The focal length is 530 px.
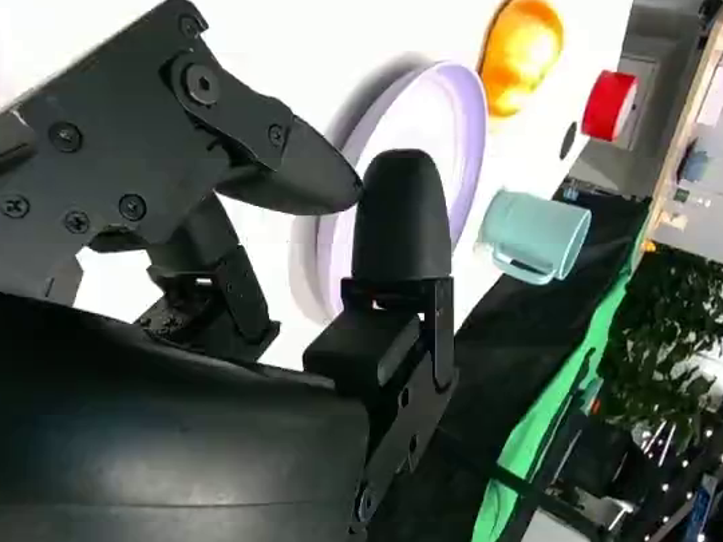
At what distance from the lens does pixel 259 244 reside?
0.277 meters

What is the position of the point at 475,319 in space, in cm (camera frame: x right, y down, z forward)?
(22.1, 9.4, 100.6)

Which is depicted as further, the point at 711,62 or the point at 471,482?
the point at 711,62

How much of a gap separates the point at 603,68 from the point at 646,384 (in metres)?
3.822

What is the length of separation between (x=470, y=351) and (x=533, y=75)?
0.629 metres

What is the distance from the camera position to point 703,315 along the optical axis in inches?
151.15

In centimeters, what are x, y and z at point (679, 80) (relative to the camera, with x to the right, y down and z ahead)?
(114.0, -68.3, 185.9)

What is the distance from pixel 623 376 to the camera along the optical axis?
3994mm

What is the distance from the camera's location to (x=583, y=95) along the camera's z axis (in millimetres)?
731

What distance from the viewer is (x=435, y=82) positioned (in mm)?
355

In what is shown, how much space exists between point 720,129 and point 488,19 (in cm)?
212.8

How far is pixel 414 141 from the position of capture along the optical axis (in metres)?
0.372

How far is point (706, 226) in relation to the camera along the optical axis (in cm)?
232.8

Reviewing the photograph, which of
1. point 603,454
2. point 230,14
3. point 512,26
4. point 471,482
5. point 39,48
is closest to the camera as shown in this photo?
point 39,48

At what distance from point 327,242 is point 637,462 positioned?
12.066 ft

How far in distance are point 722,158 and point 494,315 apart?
1.722 meters

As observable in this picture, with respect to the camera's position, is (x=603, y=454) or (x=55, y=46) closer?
(x=55, y=46)

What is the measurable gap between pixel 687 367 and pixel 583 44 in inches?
160.68

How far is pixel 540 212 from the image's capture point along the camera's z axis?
551mm

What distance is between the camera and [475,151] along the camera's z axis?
42.0cm

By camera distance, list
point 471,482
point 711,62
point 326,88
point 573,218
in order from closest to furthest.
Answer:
point 326,88 → point 573,218 → point 471,482 → point 711,62

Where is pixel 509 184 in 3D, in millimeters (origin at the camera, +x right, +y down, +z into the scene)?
(169, -99, 597)

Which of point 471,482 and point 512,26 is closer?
point 512,26
